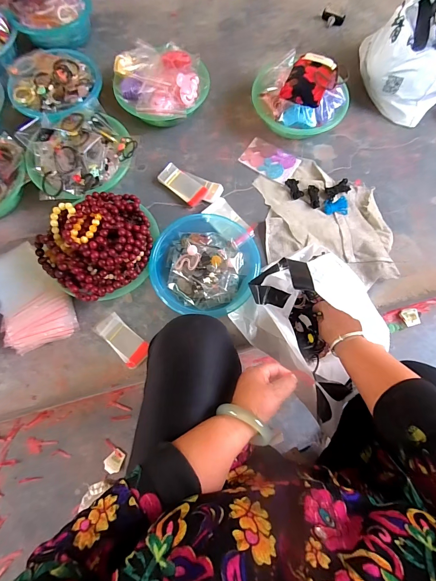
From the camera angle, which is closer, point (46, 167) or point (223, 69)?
point (46, 167)

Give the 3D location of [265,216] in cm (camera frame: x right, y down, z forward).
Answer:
(11.7, -18.3, 73.3)

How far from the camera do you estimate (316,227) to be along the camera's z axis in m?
0.73

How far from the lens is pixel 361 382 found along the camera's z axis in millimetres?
426

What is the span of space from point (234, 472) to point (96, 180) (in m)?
0.64

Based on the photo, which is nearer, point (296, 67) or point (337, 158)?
point (296, 67)

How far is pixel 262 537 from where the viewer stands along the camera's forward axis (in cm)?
22.8

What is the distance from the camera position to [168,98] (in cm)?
72.5

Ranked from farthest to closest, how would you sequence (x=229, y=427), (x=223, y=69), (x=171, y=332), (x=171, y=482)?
1. (x=223, y=69)
2. (x=171, y=332)
3. (x=229, y=427)
4. (x=171, y=482)

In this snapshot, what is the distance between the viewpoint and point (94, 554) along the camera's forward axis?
269 mm

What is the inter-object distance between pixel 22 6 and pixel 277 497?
4.172 ft

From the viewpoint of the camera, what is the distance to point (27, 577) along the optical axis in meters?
0.25

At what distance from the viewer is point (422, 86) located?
2.545 feet

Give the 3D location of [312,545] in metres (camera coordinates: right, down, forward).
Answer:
(0.069, 0.186, 0.217)

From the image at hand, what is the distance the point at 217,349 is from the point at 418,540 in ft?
0.93

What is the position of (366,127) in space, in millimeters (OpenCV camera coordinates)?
(412, -451, 828)

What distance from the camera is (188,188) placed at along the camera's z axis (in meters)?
0.74

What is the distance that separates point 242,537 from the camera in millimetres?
224

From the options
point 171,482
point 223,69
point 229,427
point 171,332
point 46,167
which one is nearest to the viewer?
point 171,482

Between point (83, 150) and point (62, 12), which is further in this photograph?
point (62, 12)

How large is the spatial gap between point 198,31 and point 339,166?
633 millimetres

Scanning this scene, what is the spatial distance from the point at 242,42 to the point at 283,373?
1.01 metres

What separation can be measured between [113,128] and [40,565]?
0.77m
